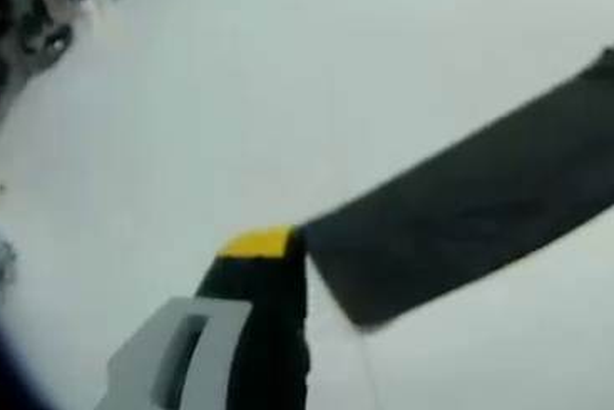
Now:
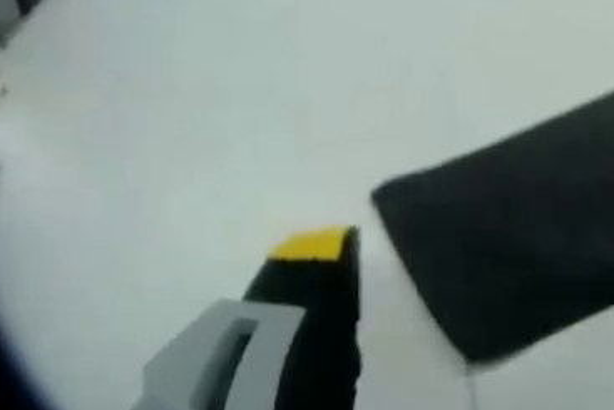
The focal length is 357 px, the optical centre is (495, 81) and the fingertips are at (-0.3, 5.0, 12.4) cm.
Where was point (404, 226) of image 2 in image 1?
[320, 252]
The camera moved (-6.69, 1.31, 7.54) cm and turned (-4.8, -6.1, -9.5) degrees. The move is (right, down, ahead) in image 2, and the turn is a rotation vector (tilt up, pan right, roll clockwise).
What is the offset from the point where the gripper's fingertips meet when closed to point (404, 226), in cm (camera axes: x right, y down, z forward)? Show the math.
Same point in image 1: (320, 252)
Lens distortion: too large to triangulate
Depth by eye ≈ 13.4 cm
Right of the camera ≈ -3.7 cm
Down from the camera ≈ 5.9 cm
From the fingertips = (right, down, depth) - fingertips = (-3.7, 5.9, 13.4) - (-0.3, 5.0, 12.4) = (-3.4, 0.9, 1.0) cm
Would closing now pinch that exact spot? maybe
